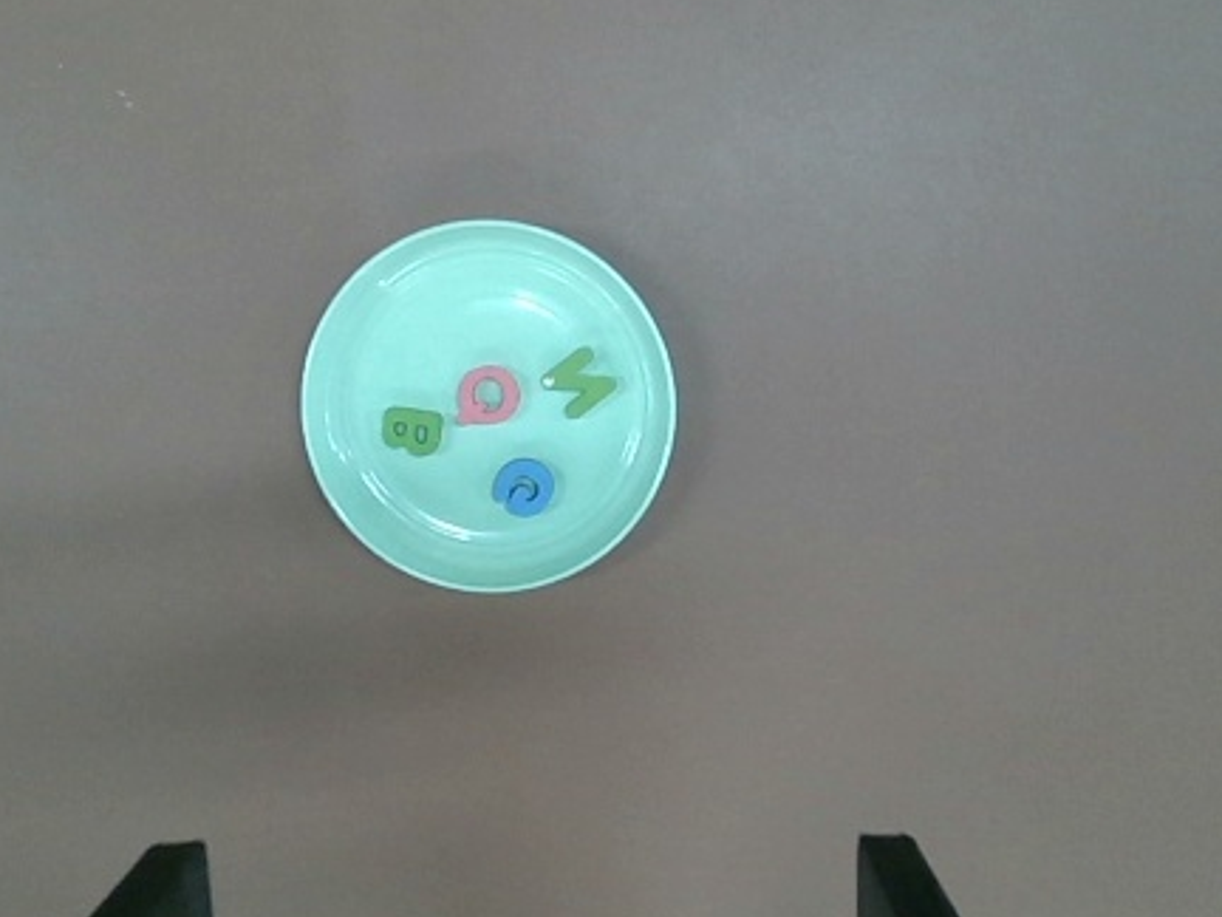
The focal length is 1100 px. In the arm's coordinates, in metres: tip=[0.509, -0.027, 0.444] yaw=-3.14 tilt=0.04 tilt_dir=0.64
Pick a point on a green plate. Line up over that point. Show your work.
Green plate: at (490, 380)
Spot straight below the gripper: (606, 451)
Error right in the image ≈ -0.062 m
Error up in the image ≈ 0.040 m
Image right, in the arm's axes = (cos(yaw), sin(yaw)) = (cos(-3.14), sin(-3.14)) = (-1.000, -0.002)
Image up, in the arm's axes = (-sin(yaw), cos(yaw)) = (0.002, -1.000)
Move = error right · image right + error up · image up = -0.062 · (-1.000, -0.002) + 0.040 · (0.002, -1.000) = (0.062, -0.040) m
Goal = tip + move = (0.509, -0.027) + (0.062, -0.040) = (0.571, -0.067) m
Length of the move = √(0.062² + (-0.040)²) = 0.074 m
Lined up already (within 0.02 m)? 0.074 ≥ 0.02, so no
